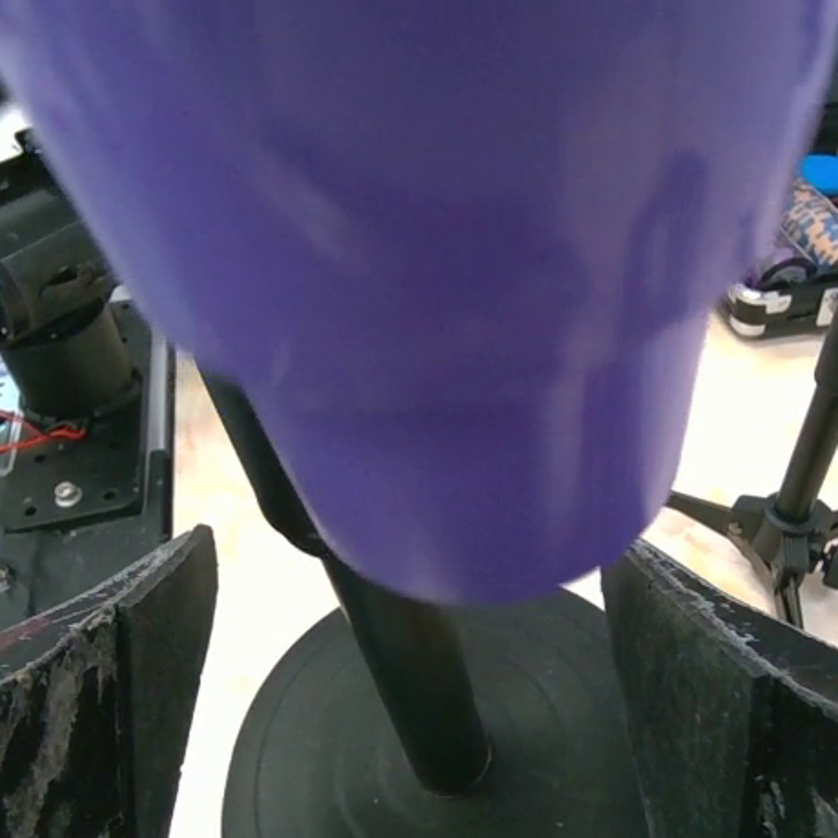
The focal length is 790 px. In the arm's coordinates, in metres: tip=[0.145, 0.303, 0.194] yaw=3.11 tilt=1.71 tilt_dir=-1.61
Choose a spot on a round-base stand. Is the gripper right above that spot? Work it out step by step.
Round-base stand: pixel (330, 811)
Where the gripper would land: below the picture
Offset right in the picture ≈ -0.016 m
Offset up in the picture ≈ -0.035 m (as if seen from straight overhead; perspective puts the point's pixel above the landing spot)
Picture right, in the arm's axes = (cos(yaw), sin(yaw)) = (cos(3.11), sin(3.11)) = (-1.000, 0.032)
Picture up, in the arm's axes = (-sin(yaw), cos(yaw)) = (-0.032, -1.000)
Move = offset right * picture right + offset up * picture up = -0.016 * (-1.000, 0.032) + (-0.035) * (-0.032, -1.000) = (0.017, 0.034) m
Target = tip + move = (0.145, 0.303) + (0.017, 0.034) = (0.162, 0.337) m
Length of the move = sqrt(0.017^2 + 0.034^2) = 0.038 m
Lined up (within 0.02 m)? 0.038 >= 0.02, so no
